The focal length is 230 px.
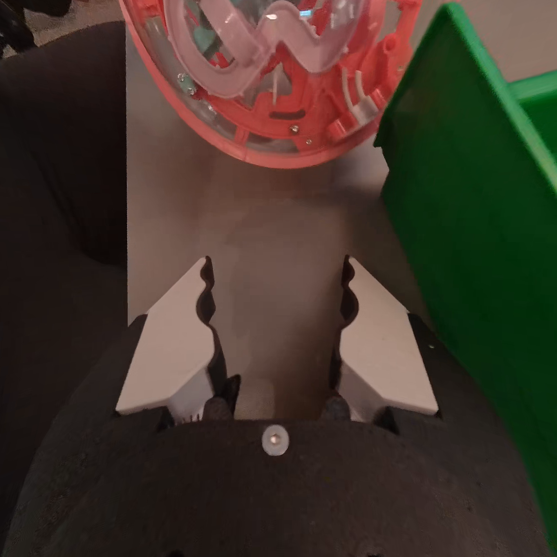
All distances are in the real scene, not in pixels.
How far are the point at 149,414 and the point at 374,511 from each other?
52 millimetres

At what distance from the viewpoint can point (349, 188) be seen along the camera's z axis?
175 millimetres

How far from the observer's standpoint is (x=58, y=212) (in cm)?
22.1

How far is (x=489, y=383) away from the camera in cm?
10.7

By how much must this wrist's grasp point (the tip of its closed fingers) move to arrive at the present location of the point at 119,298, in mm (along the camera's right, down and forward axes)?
(-149, 34, 66)

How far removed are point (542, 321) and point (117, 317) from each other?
266 millimetres

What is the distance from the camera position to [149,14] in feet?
0.376

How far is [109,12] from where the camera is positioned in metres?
1.222

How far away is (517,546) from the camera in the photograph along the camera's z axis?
1.57 inches

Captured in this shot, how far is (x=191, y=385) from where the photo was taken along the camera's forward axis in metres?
0.064

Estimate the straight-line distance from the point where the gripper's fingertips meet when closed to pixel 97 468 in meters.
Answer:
0.123

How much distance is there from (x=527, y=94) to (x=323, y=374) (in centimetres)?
18.9

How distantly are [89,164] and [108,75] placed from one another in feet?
0.302

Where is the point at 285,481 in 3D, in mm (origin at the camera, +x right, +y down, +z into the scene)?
(1, 38, 44)

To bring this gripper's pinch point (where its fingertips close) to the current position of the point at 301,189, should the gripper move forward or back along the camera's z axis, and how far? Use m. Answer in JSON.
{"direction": "forward", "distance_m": 0.026}

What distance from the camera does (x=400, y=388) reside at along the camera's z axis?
0.209 ft

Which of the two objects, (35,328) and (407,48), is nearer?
(407,48)

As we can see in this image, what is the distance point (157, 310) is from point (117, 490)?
0.185 ft

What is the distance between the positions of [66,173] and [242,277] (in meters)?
0.213

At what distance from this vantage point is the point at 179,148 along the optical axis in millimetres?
198

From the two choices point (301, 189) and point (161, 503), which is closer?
point (161, 503)

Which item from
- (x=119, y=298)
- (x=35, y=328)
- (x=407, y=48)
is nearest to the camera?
(x=407, y=48)

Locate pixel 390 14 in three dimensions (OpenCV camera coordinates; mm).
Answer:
(62, -146, 129)

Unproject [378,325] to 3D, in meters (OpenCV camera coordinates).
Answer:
(0.036, 0.017, 0.084)

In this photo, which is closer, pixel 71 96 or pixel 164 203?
pixel 164 203

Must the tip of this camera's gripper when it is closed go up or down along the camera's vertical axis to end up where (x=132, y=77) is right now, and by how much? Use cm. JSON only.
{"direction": "up", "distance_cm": 17.7}

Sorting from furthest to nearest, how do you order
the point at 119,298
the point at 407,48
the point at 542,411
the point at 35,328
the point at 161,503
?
1. the point at 119,298
2. the point at 35,328
3. the point at 407,48
4. the point at 542,411
5. the point at 161,503
